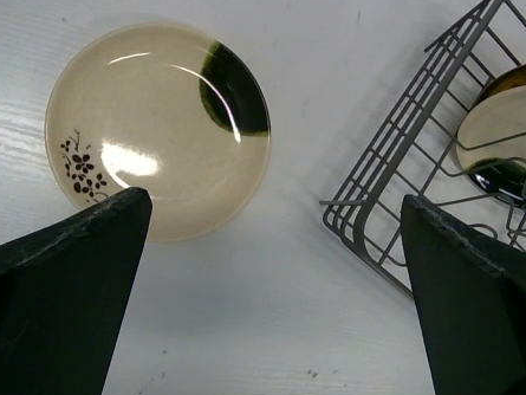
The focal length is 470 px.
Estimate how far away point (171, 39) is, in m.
0.332
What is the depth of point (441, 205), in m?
0.416
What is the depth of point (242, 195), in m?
0.347
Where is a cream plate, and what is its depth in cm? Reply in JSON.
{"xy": [155, 129], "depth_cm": 32.9}
